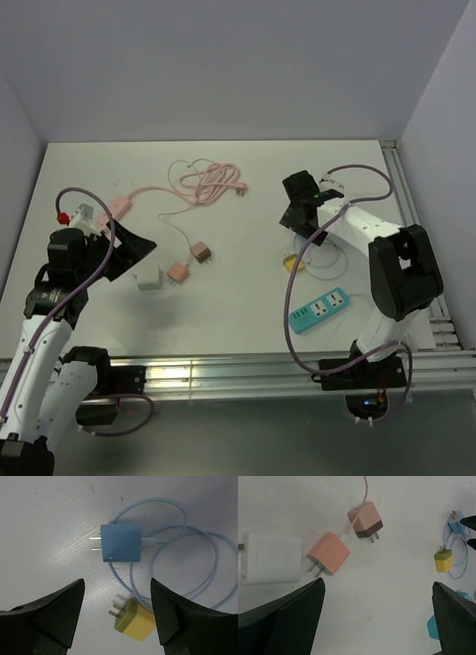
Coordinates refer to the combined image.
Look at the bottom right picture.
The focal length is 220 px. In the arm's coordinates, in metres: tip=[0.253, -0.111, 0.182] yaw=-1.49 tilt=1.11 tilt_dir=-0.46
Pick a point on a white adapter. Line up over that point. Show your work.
White adapter: pixel (270, 558)
Going straight down, the gripper lands at: (293, 573)
Gap right in the image: about -0.024 m
Gap up in the image: about 0.017 m
Image right, in the arm's axes = (cos(yaw), sin(yaw)) = (cos(-1.49), sin(-1.49)) = (0.081, -0.997)
Image up, in the arm's axes = (-sin(yaw), cos(yaw)) = (0.997, 0.081)
Move = gap right * image right + gap up * image up = -0.024 * (0.081, -0.997) + 0.017 * (0.997, 0.081) = (0.015, 0.025) m
New position = tip + move = (0.253, -0.111) + (0.015, 0.025) = (0.268, -0.086) m
Distance to move = sqrt(0.015^2 + 0.025^2) = 0.029 m
Lined up already (within 0.02 m)? 0.029 >= 0.02, so no
